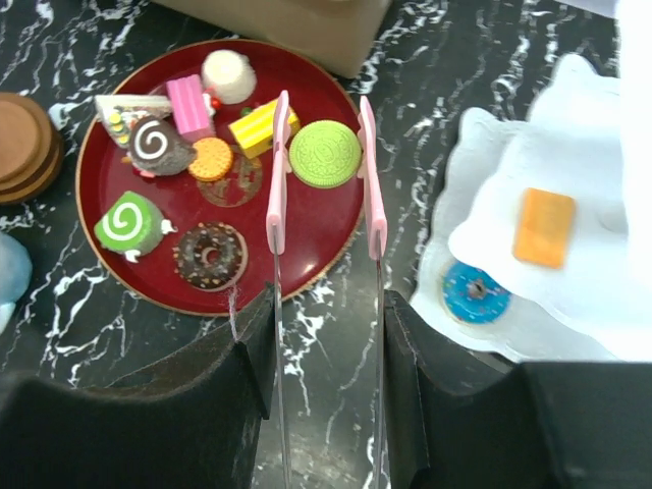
- Would a small rightward shift of the gripper, as seen by the wrist camera, take it away from or toward the blue donut near [476, 297]?
- Toward
- If this image were shown on a transparent display and viewed from its front, is the green round cookie near [325, 152] to the right or left of the blue donut near [476, 297]?
- Left
- If the blue donut near [476, 297] and the green round cookie near [325, 152] were towed in a line straight toward the camera, would the blue donut near [476, 297] be in front?
- No
